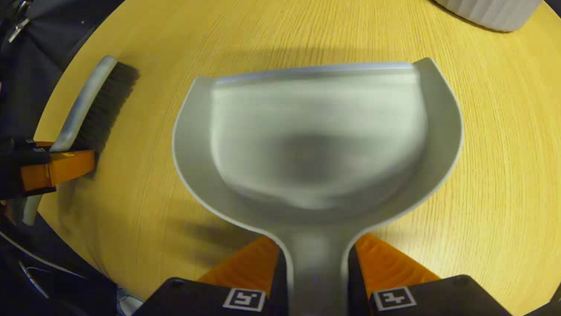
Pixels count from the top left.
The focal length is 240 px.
The grey dustpan at pixel (319, 136) is how far from the point at (310, 96)? (in cm) Roughly is fine. 4 cm.
In terms of depth, which comes first from the camera: the grey dustpan at pixel (319, 136) or the point at (190, 7)? The grey dustpan at pixel (319, 136).
what's the real distance the point at (190, 7) to the point at (148, 219)
(in cm) Roughly is fine. 36 cm.
